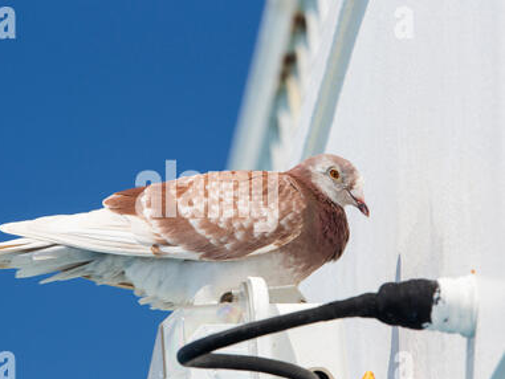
(1) As seen in the photo, which lies farther from the camera: the black cable or the surface at [286, 252]? Format: JSON
Solution: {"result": "surface at [286, 252]"}
(2) Would you say the white fitting sits under 2 m away from the camera? Format: JSON
Solution: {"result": true}
(3) What distance separates the black cable near [363, 306] from the white fitting near [455, 306] (metres)? Format: JSON
Solution: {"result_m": 0.09}
(4) Can you see whether the surface at [74, 251] or the surface at [308, 350] is farther from the camera? Format: JSON
Solution: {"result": "surface at [74, 251]"}
